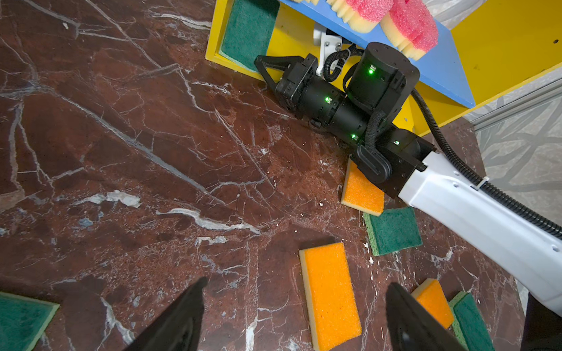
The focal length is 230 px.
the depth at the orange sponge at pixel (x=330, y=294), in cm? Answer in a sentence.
The orange sponge at pixel (x=330, y=294) has a depth from the camera of 31.6 centimeters.
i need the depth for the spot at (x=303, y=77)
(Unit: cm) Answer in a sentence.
The distance between the lens and the spot at (x=303, y=77) is 30.3 centimeters.
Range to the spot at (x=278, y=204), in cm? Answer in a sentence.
In this image, the depth of the spot at (x=278, y=204) is roughly 34.4 centimeters.
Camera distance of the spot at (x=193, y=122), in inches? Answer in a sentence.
Along the camera's viewing axis, the spot at (x=193, y=122) is 12.8 inches out.
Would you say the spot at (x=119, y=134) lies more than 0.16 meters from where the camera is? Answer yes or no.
Yes
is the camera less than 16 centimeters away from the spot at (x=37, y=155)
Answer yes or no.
No
